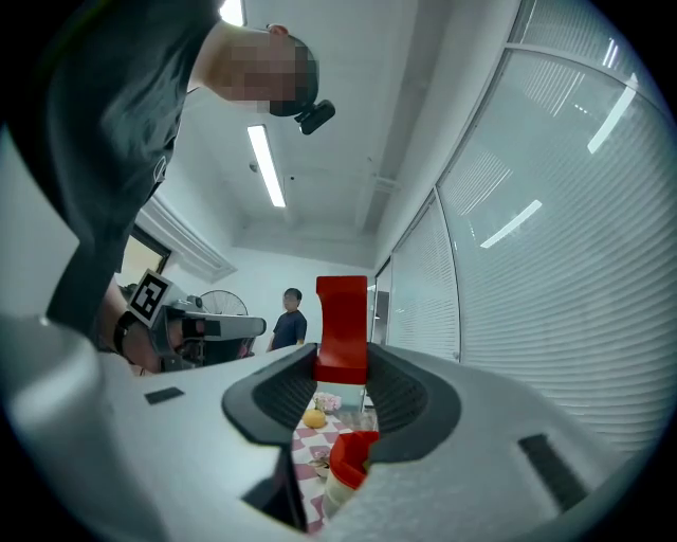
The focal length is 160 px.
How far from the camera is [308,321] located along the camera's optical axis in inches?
99.98

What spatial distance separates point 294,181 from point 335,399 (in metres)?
2.911

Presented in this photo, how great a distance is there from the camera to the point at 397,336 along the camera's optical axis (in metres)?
1.448

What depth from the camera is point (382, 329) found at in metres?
2.552

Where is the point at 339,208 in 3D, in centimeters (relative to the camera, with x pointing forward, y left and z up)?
(298.1, 2.2, 113.8)

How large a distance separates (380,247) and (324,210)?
133.1 cm

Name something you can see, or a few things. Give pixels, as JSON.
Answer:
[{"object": "red block", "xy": [342, 328]}, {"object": "container", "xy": [354, 452]}]

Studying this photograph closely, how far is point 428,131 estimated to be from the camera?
1160 millimetres

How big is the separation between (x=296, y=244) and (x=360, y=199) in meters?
1.544

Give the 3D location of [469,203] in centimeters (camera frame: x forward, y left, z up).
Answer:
(71.5, -72.5, 35.3)

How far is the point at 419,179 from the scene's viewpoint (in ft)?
4.577

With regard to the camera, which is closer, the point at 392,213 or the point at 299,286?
the point at 392,213

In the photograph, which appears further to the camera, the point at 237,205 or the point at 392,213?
the point at 237,205

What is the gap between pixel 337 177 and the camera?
2.298 meters

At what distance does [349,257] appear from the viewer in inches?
122.44

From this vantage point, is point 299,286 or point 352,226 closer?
point 299,286

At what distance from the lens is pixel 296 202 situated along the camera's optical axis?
294.7 cm

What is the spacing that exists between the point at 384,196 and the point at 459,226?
2.033 metres
